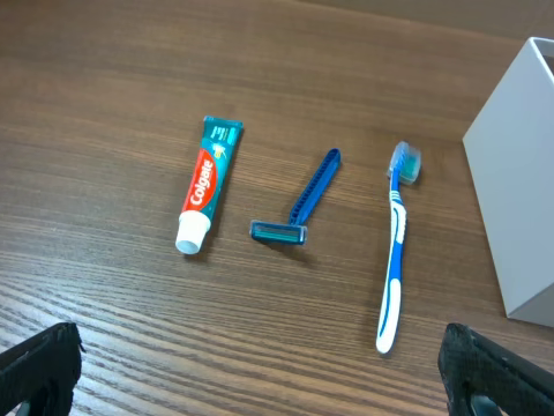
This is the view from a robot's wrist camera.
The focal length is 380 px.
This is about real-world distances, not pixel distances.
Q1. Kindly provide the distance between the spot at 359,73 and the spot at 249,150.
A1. About 7.4 inches.

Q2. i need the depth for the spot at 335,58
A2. About 17.5 inches.

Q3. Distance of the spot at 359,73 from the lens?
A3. About 16.9 inches.

